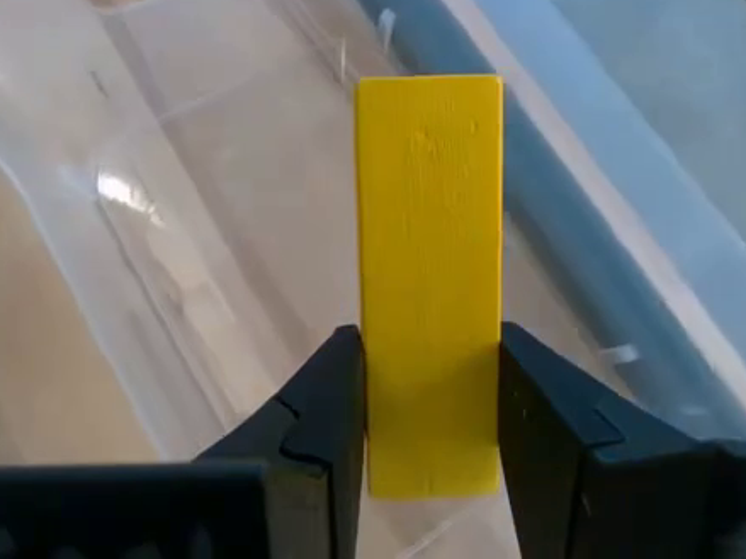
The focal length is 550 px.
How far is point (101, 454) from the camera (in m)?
0.17
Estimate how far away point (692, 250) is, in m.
0.21
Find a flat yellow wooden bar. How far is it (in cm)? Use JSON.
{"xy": [430, 269], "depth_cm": 9.1}
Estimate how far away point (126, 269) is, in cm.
19.2
